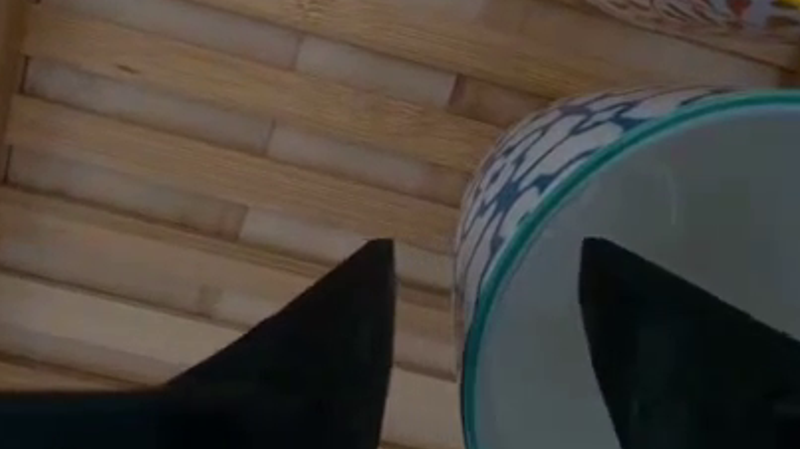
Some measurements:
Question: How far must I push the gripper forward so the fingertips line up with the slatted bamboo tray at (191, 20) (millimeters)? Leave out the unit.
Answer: 92

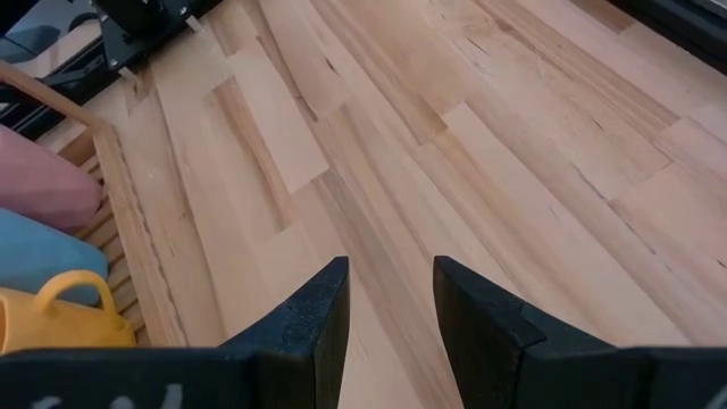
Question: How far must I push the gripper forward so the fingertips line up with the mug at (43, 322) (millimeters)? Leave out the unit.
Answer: 97

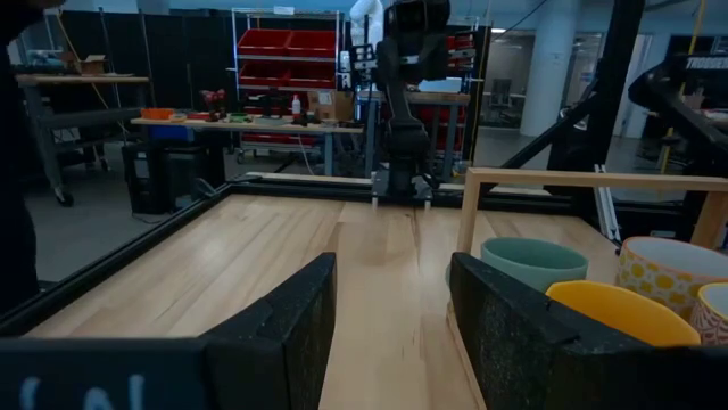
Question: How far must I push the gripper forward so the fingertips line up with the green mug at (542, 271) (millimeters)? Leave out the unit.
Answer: 156

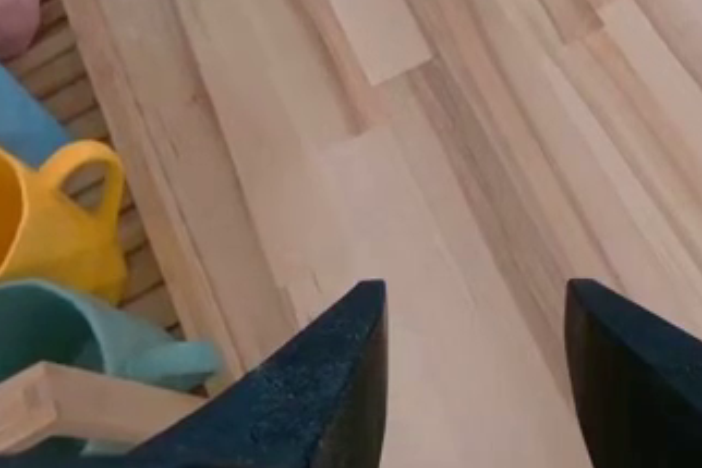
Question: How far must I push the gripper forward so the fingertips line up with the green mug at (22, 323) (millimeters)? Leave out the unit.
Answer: 175

